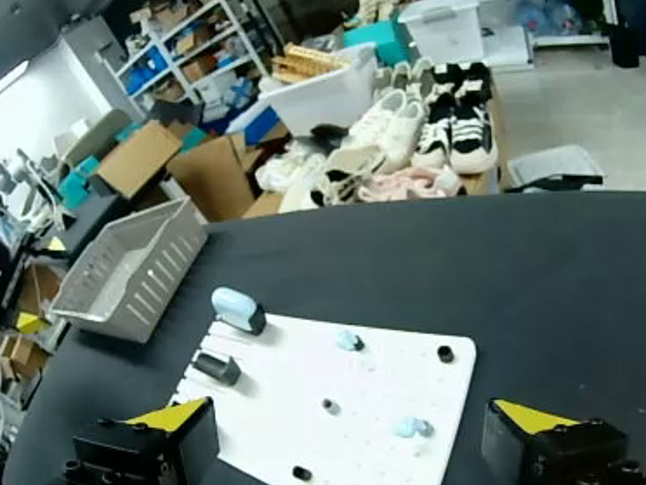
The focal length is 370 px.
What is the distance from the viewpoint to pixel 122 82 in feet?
14.272

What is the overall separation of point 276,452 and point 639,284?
340 millimetres

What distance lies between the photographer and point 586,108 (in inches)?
63.88

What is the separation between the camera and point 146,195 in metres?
1.426

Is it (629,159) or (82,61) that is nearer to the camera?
(629,159)

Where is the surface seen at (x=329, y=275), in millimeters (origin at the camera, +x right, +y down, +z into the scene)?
(7, 36, 404)

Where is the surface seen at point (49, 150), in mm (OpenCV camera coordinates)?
(-3724, -1313, 3852)

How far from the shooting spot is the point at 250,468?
10.44 inches

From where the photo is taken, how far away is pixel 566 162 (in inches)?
52.23

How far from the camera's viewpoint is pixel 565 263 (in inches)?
10.79

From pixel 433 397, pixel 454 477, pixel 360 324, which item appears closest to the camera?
pixel 454 477

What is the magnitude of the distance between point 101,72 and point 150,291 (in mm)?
5424

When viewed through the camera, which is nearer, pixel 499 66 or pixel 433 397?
pixel 433 397

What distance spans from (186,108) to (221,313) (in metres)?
4.172

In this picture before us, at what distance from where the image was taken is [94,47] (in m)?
4.067

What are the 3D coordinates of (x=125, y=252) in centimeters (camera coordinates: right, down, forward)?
(-45.9, 1.7, 76.5)

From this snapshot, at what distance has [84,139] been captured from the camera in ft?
9.147

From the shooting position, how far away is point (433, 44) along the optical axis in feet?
3.852

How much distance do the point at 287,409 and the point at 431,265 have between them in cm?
19.2

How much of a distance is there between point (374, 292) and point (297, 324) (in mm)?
83

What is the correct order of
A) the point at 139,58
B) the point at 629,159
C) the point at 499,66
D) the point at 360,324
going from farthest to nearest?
the point at 139,58
the point at 629,159
the point at 499,66
the point at 360,324

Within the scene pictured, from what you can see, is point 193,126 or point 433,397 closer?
point 433,397

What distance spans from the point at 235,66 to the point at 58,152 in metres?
2.691
